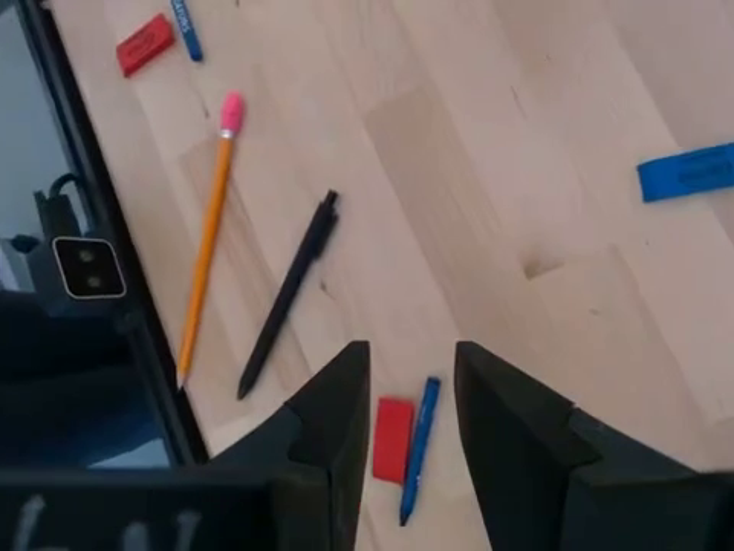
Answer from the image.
claw tip to the black pen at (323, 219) distance (meters):
0.202
Hand cam up/down from the tool axis for the small red eraser at (395, 410):
down
remaining stroke from fingertips to the small red eraser at (395, 410) (meters):
0.145
